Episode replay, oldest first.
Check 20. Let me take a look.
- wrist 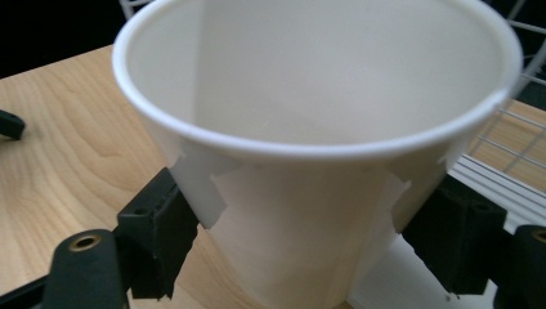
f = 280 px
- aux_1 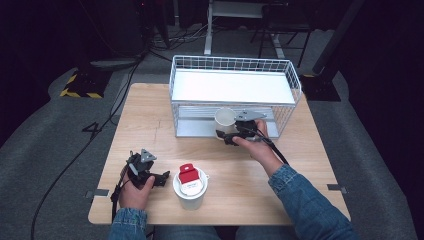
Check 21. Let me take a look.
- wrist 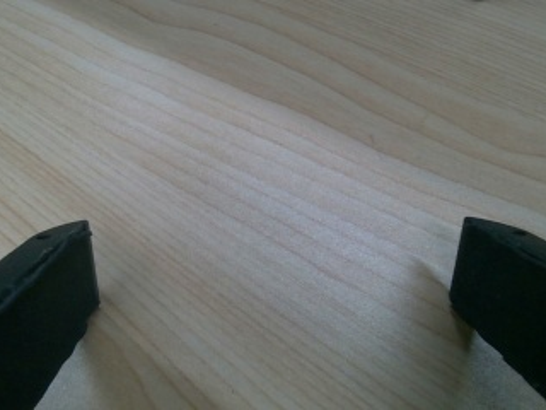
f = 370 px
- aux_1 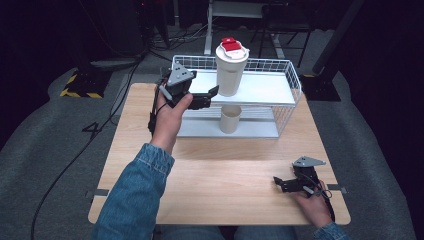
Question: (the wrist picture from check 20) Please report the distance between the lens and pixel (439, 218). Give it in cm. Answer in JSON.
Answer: {"estimate_cm": 7.4}

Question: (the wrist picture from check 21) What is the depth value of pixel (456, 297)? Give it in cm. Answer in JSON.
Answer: {"estimate_cm": 9.9}

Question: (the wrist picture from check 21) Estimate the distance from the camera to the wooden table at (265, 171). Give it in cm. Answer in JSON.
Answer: {"estimate_cm": 11.6}

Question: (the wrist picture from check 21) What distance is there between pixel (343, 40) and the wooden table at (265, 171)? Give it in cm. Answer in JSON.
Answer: {"estimate_cm": 6.7}

